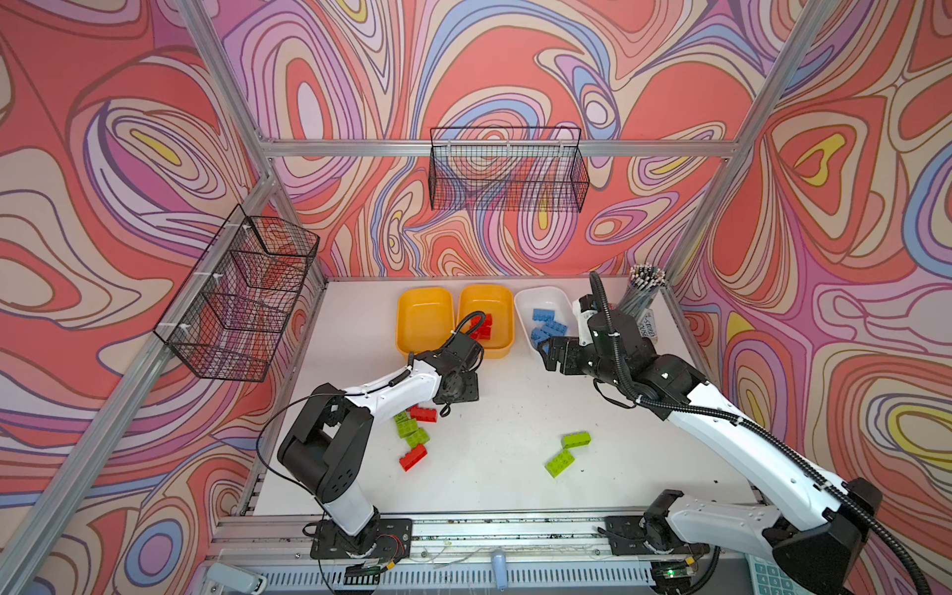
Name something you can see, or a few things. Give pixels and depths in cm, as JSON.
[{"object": "blue lego", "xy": [538, 314], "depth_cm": 110.9}, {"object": "green lego right small", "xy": [581, 438], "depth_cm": 86.9}, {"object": "green lego", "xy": [557, 467], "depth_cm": 83.0}, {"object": "cup of pencils", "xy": [646, 279], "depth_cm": 96.6}, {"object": "green lego", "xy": [420, 437], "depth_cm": 86.6}, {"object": "red lego", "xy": [411, 459], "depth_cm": 82.5}]
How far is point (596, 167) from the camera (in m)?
1.01
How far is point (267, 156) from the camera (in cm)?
92.5
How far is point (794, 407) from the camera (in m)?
0.77
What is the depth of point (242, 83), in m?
0.82
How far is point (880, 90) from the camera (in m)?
0.61
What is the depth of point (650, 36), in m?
0.78
